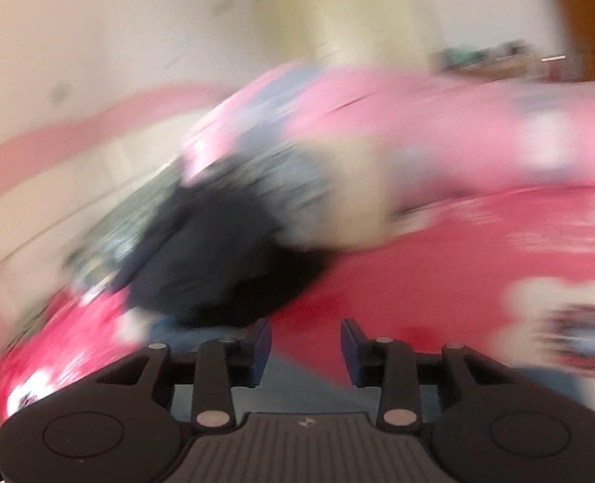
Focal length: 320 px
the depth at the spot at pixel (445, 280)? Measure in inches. 18in.
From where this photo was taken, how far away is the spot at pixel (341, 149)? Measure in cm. 63cm.
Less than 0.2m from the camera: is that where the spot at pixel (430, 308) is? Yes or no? No.
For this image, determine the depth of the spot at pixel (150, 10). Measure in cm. 124cm.
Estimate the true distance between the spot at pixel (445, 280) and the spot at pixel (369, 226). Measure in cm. 20cm.
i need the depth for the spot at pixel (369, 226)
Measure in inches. 24in.
